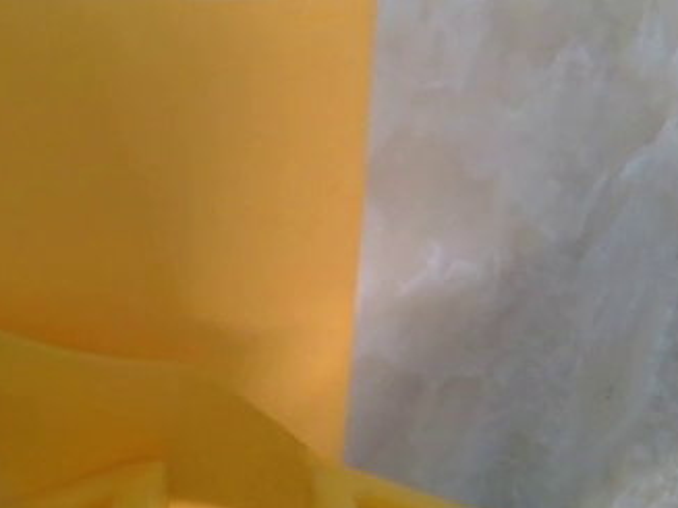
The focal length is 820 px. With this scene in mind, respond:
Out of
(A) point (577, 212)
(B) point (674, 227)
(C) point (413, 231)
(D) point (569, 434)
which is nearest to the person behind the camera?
(C) point (413, 231)

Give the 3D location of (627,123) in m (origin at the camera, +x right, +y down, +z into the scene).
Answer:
(0.069, -0.032, 0.205)

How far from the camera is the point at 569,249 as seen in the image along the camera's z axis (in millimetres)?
198

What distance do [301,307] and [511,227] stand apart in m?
0.068

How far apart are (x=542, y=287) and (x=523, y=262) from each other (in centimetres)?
1.4

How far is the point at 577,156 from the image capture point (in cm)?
18.9

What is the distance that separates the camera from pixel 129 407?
0.096 meters

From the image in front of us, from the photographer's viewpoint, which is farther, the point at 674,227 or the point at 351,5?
the point at 674,227

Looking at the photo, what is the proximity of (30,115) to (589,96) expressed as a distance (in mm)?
138

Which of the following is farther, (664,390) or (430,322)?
(664,390)

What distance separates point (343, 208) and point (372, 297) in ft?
0.075

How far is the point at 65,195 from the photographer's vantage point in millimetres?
85

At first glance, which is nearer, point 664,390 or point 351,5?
point 351,5

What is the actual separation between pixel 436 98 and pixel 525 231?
50 millimetres

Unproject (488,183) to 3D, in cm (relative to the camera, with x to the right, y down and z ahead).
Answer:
(2.8, -1.4, 16.1)

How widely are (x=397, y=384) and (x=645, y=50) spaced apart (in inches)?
4.23

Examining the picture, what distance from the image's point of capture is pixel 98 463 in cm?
9.6

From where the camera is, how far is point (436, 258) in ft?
0.502

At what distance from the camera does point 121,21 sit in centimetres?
8.4

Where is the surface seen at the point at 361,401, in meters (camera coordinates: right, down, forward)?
(0.004, 0.026, 0.147)

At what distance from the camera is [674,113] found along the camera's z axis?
22.9 cm

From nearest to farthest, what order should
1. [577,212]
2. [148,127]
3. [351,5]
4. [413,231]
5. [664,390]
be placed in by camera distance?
[148,127] → [351,5] → [413,231] → [577,212] → [664,390]

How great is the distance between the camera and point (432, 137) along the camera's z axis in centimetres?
14.2
